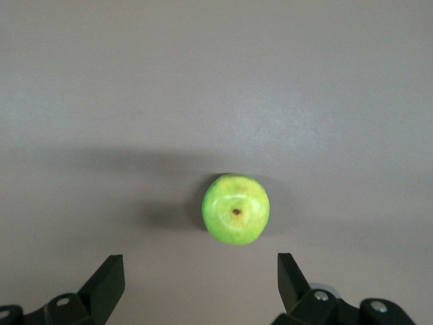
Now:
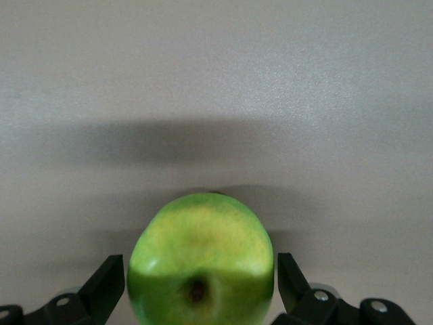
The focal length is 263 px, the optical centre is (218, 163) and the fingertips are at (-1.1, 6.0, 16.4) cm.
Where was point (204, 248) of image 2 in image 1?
[243, 191]
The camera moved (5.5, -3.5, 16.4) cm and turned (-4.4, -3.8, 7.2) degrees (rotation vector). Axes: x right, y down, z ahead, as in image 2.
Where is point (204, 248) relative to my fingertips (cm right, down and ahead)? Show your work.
In image 1: (243, 191)
Lens distortion: small
Without the rotation = (243, 191) rotated by (4.4, 3.8, -7.2) degrees = (263, 166)
Shift in y = 166 − 248 = -82 px
Pixels from centre = 166 − 163 = 3 px
Depth = (focal length × move down − pixels from centre × move ahead) ÷ shift = (263 × (-3.5) − 3 × 16.4) ÷ (-82) = (-920.5 − 49.2) ÷ (-82) = -969.7 ÷ (-82) = 11.8 cm
Right of the camera = (x − centre x) × depth ÷ focal length = (204 − 218) × 11.8 ÷ 263 = -0.6 cm
Down from the camera = (y − centre y) × depth ÷ focal length = (248 − 163) × 11.8 ÷ 263 = 3.8 cm
Offset = (right, down, depth) − fingertips = (-0.6, 3.8, 11.8) − (-1.1, 6.0, 16.4) = (0.5, -2.2, -4.6) cm
Would closing now pinch that exact spot? no
